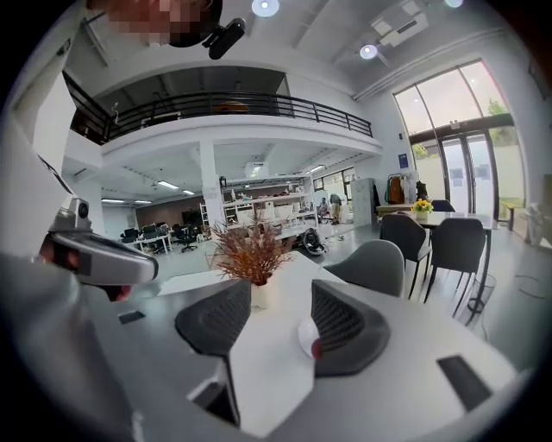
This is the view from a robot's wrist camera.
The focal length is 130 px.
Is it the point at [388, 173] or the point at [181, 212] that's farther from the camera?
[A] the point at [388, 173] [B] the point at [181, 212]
[B]
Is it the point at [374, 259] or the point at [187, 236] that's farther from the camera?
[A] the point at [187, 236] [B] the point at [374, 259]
[A]
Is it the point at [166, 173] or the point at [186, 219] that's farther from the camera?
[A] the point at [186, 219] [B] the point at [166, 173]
[A]
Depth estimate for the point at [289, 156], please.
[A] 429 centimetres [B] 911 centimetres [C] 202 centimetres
[A]
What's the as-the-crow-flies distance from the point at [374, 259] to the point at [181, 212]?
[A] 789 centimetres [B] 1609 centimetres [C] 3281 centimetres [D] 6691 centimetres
[A]
